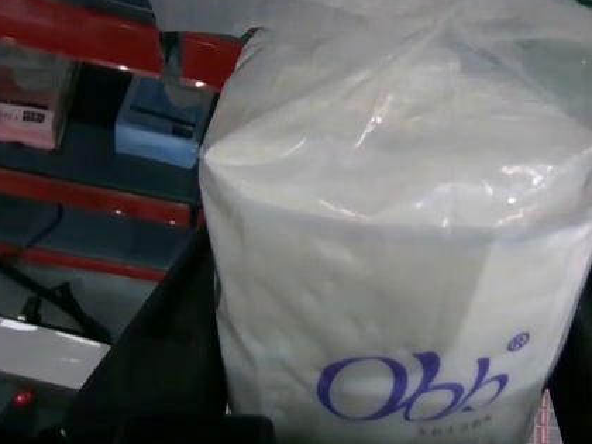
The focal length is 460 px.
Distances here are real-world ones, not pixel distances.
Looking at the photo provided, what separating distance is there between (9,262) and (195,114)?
64.8 cm

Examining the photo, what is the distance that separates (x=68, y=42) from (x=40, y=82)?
441 mm

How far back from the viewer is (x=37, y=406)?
0.886 meters

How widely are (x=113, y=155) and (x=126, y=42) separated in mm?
437

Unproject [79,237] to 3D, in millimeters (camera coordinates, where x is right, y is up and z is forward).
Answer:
(-487, -36, 1108)

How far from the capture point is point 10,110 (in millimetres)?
699

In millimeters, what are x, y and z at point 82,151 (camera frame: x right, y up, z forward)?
(-320, 107, 734)

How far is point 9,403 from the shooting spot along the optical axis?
0.884 meters

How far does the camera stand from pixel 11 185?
2.412ft

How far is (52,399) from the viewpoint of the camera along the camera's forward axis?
90.0cm

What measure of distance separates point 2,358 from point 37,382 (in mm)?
99

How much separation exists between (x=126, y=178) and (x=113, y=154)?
0.043m

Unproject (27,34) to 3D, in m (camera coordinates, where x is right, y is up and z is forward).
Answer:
(-0.184, 0.130, 0.338)

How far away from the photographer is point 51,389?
0.919m

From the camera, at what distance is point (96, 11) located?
1.055 feet

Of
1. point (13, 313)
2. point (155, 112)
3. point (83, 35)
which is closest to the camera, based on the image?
point (83, 35)

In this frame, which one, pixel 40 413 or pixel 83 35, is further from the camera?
pixel 40 413

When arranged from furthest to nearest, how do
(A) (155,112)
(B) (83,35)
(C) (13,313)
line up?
(C) (13,313), (A) (155,112), (B) (83,35)

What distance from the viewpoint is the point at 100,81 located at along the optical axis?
0.756m

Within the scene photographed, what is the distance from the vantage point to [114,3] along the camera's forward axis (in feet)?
1.061

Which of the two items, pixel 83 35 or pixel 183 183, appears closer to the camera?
pixel 83 35

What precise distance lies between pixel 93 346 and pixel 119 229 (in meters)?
0.263
